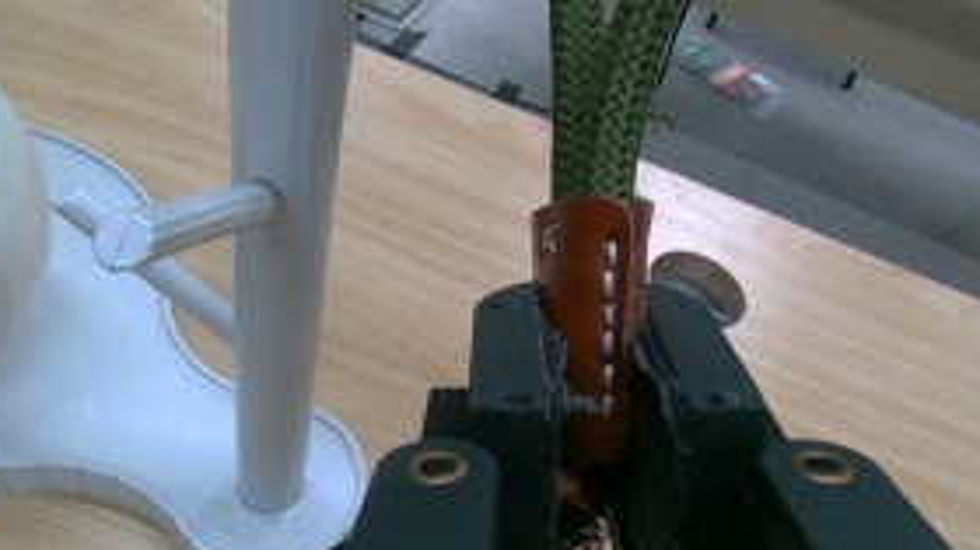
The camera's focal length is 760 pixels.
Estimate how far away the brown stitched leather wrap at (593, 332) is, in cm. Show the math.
Real size ≈ 3.1 cm
Edge pixels: (593, 197), (593, 464)
Size in pixels = 464 - 197 = 267 px
Depth = focal length × real size / size in pixels = 760 × 3.1 / 267 = 8.8 cm
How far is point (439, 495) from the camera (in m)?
0.07
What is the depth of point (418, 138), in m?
0.39
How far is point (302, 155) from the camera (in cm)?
13.4
